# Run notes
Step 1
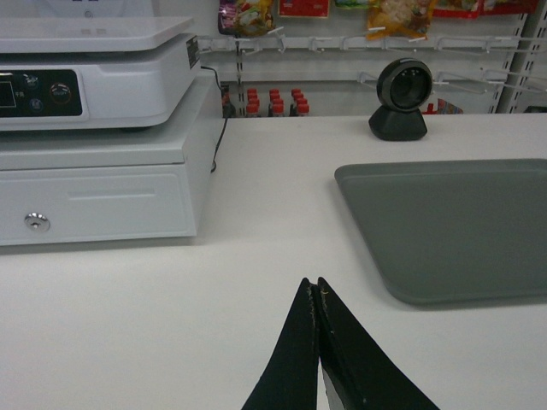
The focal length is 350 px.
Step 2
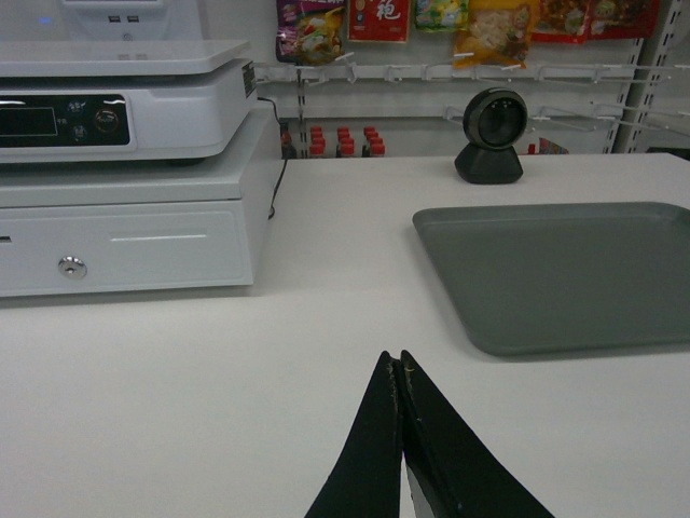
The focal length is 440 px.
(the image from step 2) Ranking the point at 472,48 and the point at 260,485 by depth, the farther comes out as the point at 472,48.
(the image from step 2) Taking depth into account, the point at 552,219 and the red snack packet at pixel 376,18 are 79.1 cm apart.
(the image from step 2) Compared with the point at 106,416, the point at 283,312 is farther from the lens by 10.0 cm.
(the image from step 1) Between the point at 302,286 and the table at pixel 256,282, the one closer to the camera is the point at 302,286.
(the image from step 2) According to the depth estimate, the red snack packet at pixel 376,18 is 107.0 cm from the camera.
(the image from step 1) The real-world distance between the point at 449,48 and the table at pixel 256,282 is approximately 114.6 cm.
